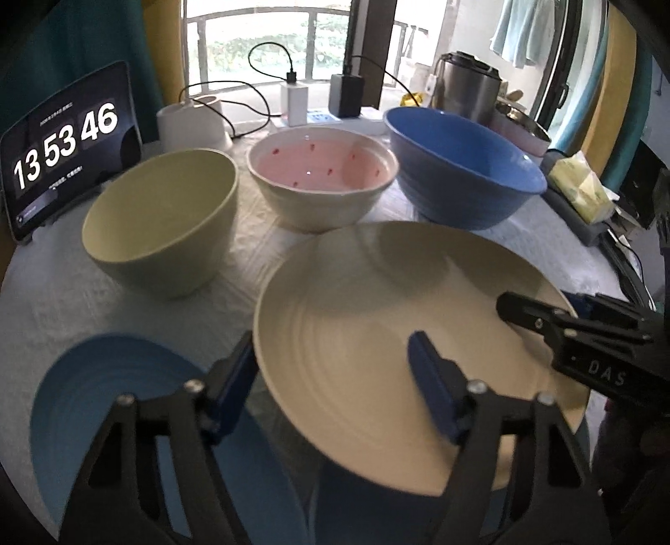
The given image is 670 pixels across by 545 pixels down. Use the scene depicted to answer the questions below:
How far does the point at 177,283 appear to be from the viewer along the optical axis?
13.2 cm

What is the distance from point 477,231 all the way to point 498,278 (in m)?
0.085

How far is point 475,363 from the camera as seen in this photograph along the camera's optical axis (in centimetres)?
12.9

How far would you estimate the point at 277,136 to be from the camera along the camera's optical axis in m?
0.210

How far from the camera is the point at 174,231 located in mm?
188

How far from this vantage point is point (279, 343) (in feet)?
0.374

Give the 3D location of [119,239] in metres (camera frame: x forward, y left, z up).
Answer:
(0.144, 0.162, 0.024)

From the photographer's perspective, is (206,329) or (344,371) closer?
(344,371)

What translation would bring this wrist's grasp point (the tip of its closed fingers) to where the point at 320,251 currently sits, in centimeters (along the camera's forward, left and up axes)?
(3.3, 0.8, 4.7)

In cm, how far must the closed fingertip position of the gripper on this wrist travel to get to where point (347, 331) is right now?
1.3

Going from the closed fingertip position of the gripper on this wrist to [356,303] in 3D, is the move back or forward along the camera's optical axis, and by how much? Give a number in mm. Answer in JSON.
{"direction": "forward", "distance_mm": 25}

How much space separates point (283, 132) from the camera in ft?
0.695

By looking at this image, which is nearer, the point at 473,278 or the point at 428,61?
the point at 473,278

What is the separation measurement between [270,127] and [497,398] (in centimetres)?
38.5

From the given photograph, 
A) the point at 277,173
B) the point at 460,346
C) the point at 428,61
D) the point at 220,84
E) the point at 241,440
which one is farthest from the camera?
the point at 428,61

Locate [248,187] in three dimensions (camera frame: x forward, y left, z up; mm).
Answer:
(245, 88, 86)

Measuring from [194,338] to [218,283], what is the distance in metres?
0.045

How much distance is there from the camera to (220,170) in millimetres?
165

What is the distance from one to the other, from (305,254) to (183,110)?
268mm

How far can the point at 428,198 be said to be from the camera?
0.194 metres

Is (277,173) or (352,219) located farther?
(277,173)

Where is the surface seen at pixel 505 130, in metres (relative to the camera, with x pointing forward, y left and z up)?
(0.256, -0.238, 0.194)

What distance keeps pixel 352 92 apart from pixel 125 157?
326 mm

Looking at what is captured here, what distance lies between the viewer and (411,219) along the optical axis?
0.774 ft

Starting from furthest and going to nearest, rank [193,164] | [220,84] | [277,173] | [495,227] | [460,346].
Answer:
[220,84]
[495,227]
[277,173]
[193,164]
[460,346]

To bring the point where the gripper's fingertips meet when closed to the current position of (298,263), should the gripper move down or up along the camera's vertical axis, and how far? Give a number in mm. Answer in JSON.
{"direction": "up", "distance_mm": 39}

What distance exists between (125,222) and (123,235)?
0.011 m
